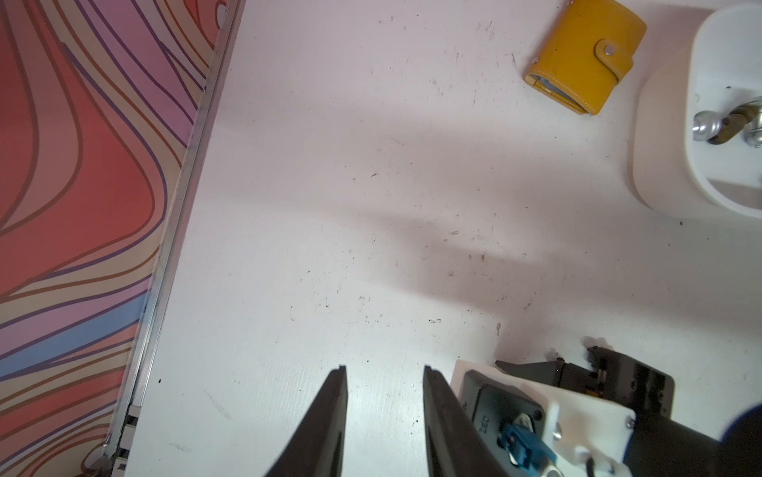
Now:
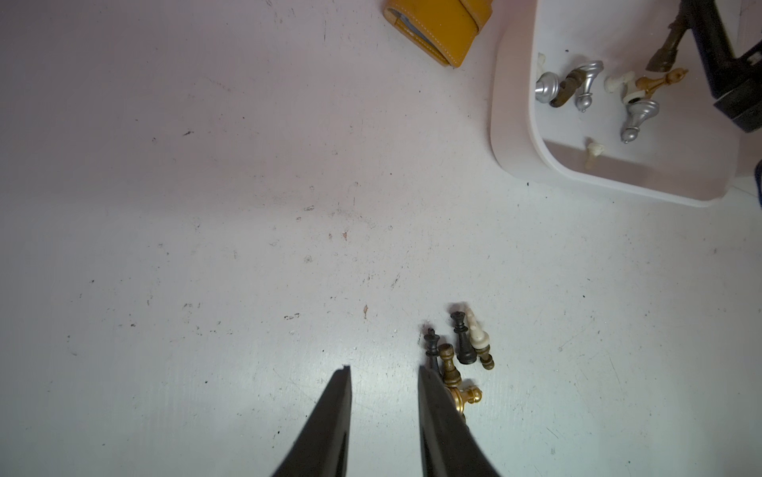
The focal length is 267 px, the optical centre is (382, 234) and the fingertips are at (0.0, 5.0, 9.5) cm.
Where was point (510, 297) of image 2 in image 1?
[661, 343]
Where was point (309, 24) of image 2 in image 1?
[462, 93]
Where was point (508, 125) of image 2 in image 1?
[657, 164]
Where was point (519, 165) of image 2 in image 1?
[671, 203]
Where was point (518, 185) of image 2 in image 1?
[669, 224]
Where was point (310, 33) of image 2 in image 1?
[463, 100]
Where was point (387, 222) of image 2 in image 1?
[521, 250]
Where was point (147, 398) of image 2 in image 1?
[329, 363]
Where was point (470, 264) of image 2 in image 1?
[610, 300]
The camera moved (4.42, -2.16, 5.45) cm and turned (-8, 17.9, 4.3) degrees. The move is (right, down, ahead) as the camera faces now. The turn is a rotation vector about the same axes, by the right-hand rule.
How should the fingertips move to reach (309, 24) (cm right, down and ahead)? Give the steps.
Same point in image 1: (462, 93)
Lens distortion: small
With the camera's turn undone = (462, 93) rotated by (8, -17.9, -4.3) degrees = (367, 45)
Disparity in x = 367 - 309 = 58 px
Pixels from centre = 367 - 382 = -15 px
Depth = (focal length × move right - pixels from centre × move ahead) / disparity = (267 × 4.42 - (-15) × 5.45) / 58 = (1180.14 - (-81.75)) / 58 = 1261.89 / 58 = 21.8 cm
Right of the camera ≈ -5.9 cm
Down from the camera ≈ -16.1 cm
From the fingertips = (right, down, depth) - fingertips = (-5.9, -16.1, 21.8) - (0.0, 5.0, 9.5) = (-5.9, -21.1, 12.3) cm
Between the fingers? no
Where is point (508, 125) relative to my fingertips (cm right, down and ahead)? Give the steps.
Same point in image 1: (657, 164)
Lens distortion: small
With the camera's turn undone = (657, 164) rotated by (8, -17.9, -4.3) degrees = (526, 128)
Disparity in x = 526 - 508 = 18 px
Pixels from centre = 526 - 382 = 144 px
Depth = (focal length × move right - pixels from centre × move ahead) / disparity = (267 × 4.42 - 144 × 5.45) / 18 = (1180.14 - 784.8) / 18 = 395.34 / 18 = 22.0 cm
Right of the camera ≈ 10.3 cm
Down from the camera ≈ -8.4 cm
From the fingertips = (right, down, depth) - fingertips = (10.3, -8.4, 22.0) - (0.0, 5.0, 9.5) = (10.3, -13.4, 12.5) cm
Between the fingers? no
